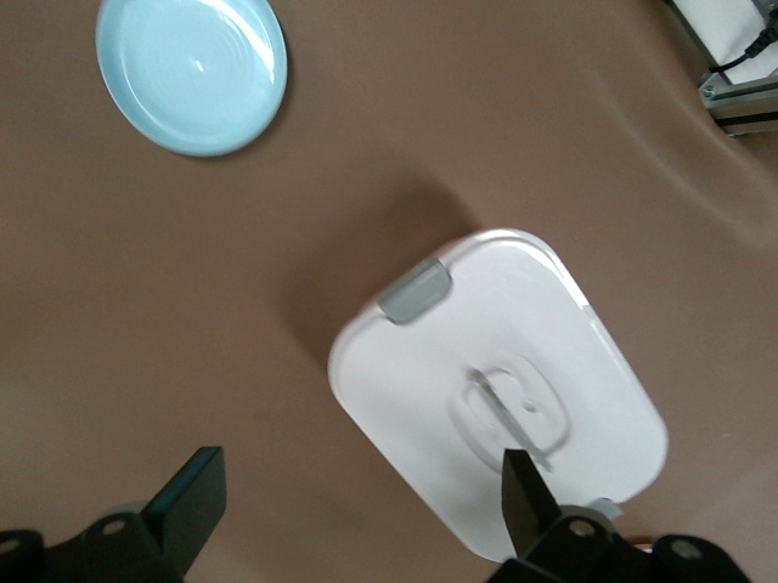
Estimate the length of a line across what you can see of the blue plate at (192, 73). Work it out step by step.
Physical size ≈ 18.4 cm
Opposite edges: (103, 78), (287, 78)
Size in pixels = 287 - 103 = 184 px
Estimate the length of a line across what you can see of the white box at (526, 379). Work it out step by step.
Physical size ≈ 24.0 cm
Opposite edges: (393, 466), (606, 328)
Size in pixels = √((606 - 393)² + (466 - 328)²) = 254 px
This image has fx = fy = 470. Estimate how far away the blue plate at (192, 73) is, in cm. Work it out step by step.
Depth = focal length · physical size / size in pixels = 470 · 18.4 / 184 = 47.0 cm
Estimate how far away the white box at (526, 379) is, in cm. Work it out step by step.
Depth = focal length · physical size / size in pixels = 470 · 24.0 / 254 = 44.4 cm
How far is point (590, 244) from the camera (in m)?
0.572
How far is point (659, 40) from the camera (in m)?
0.517
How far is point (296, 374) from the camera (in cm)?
58.7
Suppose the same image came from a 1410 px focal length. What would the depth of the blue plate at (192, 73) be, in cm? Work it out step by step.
Depth = focal length · physical size / size in pixels = 1410 · 18.4 / 184 = 141.0 cm
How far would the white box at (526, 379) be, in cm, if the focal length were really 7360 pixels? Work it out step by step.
Depth = focal length · physical size / size in pixels = 7360 · 24.0 / 254 = 695.4 cm
